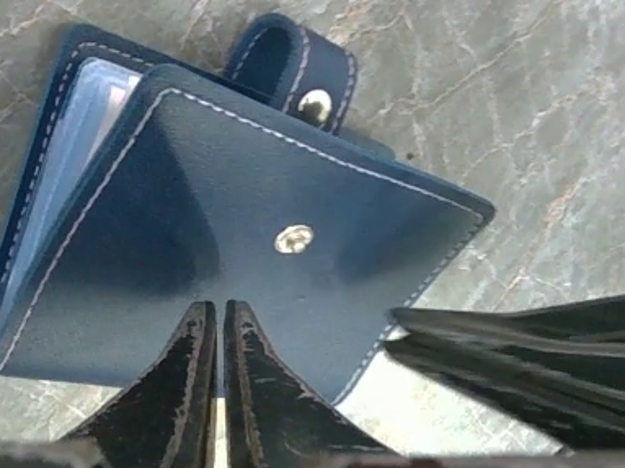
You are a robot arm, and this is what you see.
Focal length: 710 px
| depth at the surface at [550, 139] | 26.3 cm |
| viewer distance to the surface at [212, 128] | 12.7 cm |
| the surface at [371, 10] z distance from camera | 19.4 cm |
